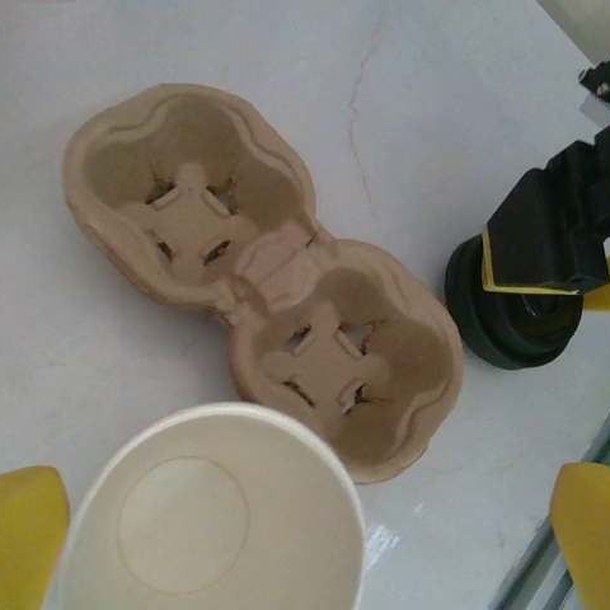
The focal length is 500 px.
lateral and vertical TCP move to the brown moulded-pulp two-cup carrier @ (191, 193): 6 centimetres to the left, 1 centimetre up.
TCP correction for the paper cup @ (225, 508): 4 centimetres to the left, 13 centimetres down.
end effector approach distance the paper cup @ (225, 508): 11 centimetres.
